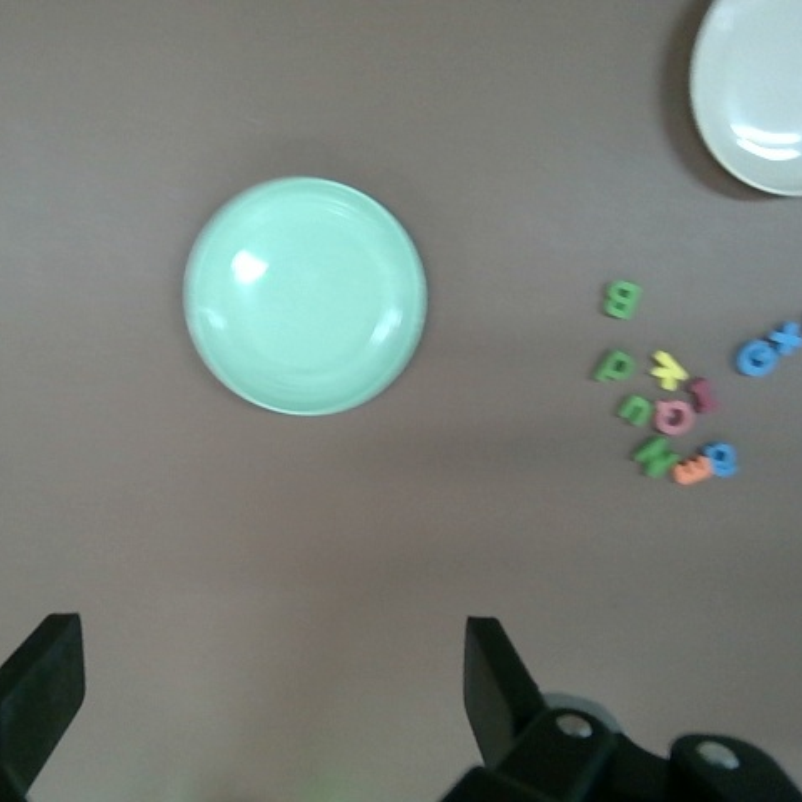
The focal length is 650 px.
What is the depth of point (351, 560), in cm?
62.8
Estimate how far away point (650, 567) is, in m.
0.640
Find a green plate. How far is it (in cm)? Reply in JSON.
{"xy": [303, 291], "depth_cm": 57.1}
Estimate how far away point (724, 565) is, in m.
0.642
